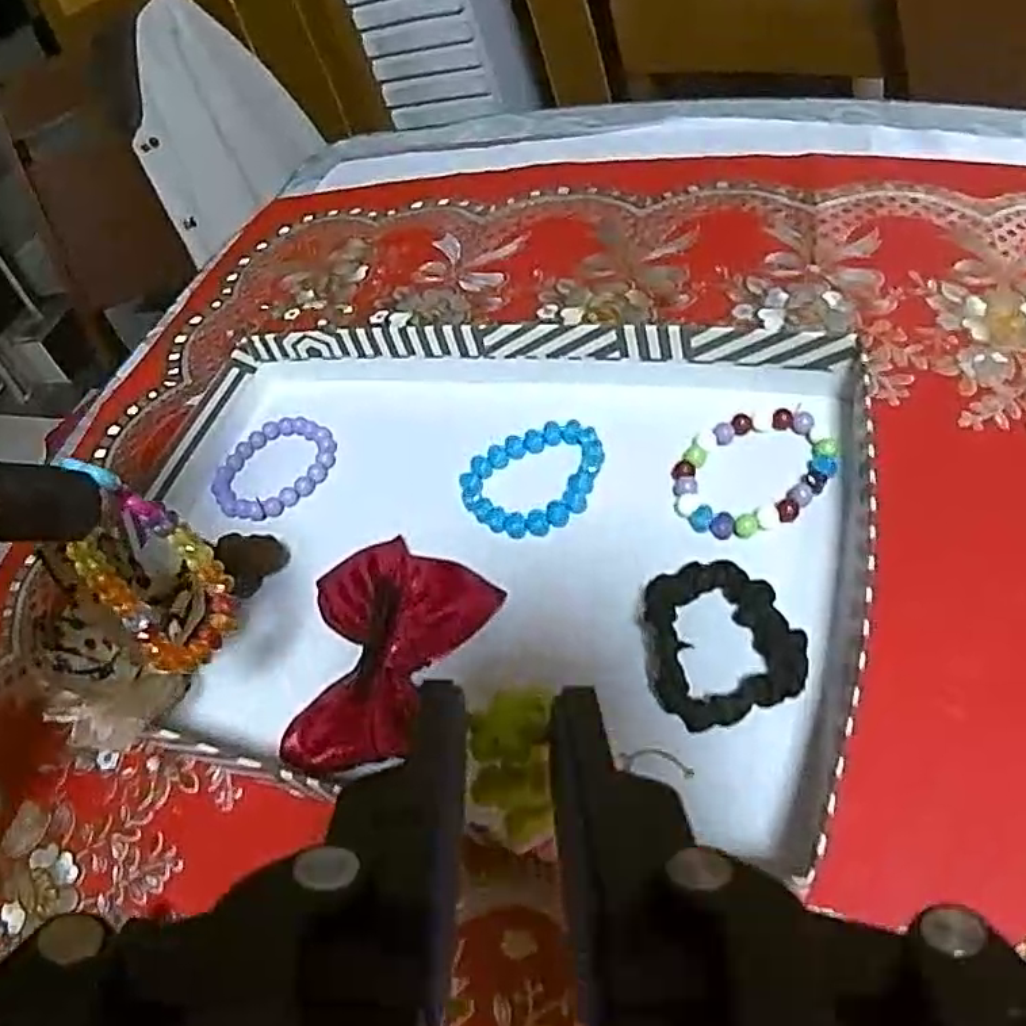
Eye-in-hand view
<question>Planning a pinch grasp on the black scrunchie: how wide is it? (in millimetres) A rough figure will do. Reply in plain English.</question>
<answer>51 millimetres, roughly.</answer>
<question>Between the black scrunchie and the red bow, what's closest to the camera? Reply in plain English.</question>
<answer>That's the black scrunchie.</answer>
